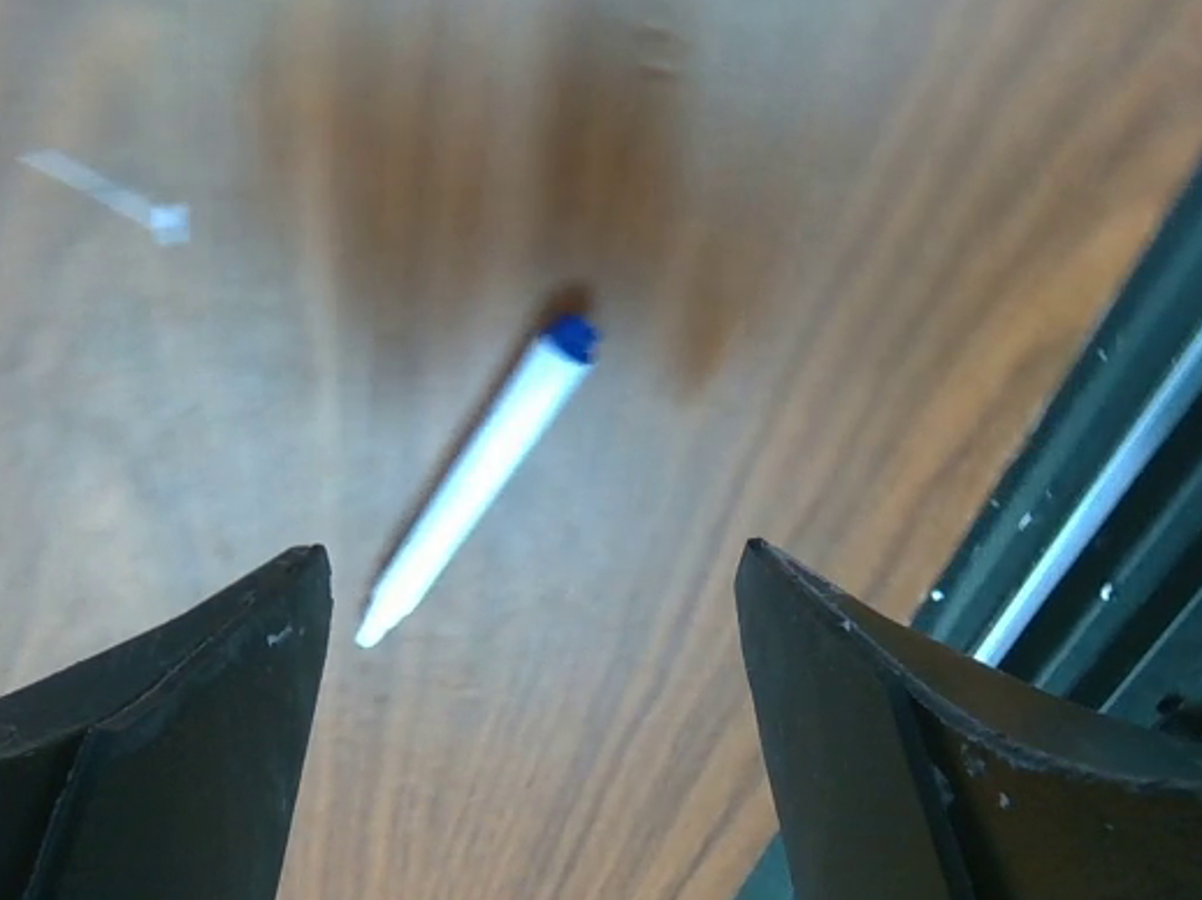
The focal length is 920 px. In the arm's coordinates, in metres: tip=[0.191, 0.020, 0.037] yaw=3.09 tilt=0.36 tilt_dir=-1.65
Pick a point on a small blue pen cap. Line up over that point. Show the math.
Small blue pen cap: pixel (571, 335)
Where the gripper would land: (531, 463)
Offset right in the picture ≈ 0.008 m
Offset up in the picture ≈ 0.027 m
Picture right, in the arm's axes = (cos(yaw), sin(yaw)) = (cos(3.09), sin(3.09)) = (-0.999, 0.052)
Picture up, in the arm's axes = (-sin(yaw), cos(yaw)) = (-0.052, -0.999)
Move = offset right · picture right + offset up · picture up = 0.008 · (-0.999, 0.052) + 0.027 · (-0.052, -0.999) = (-0.009, -0.027) m
Goal = tip + move = (0.191, 0.020) + (-0.009, -0.027) = (0.182, -0.007) m
Length of the move = √((-0.009)² + (-0.027)²) = 0.028 m
Lined up before the move (within 0.02 m)? 0.028 ≥ 0.02, so no
